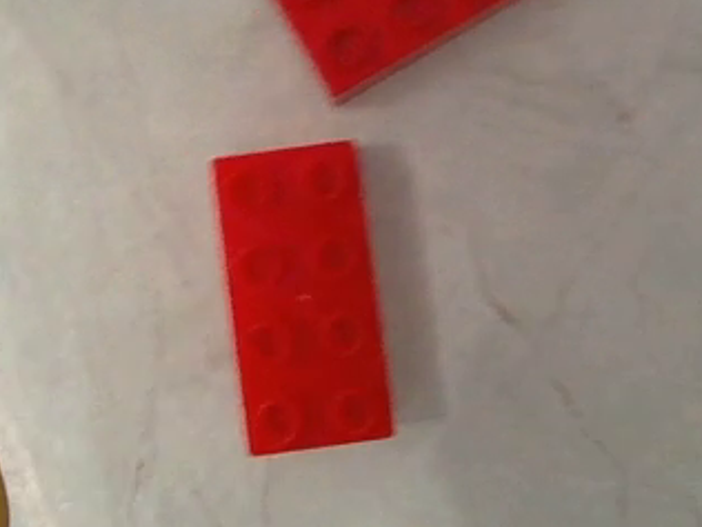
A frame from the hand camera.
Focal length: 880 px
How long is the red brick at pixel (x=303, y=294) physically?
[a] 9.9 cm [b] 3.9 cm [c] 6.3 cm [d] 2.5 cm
[c] 6.3 cm
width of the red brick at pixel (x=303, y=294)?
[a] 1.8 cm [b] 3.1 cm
[b] 3.1 cm
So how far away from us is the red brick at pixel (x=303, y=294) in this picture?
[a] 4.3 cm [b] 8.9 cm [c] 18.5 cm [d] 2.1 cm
[c] 18.5 cm
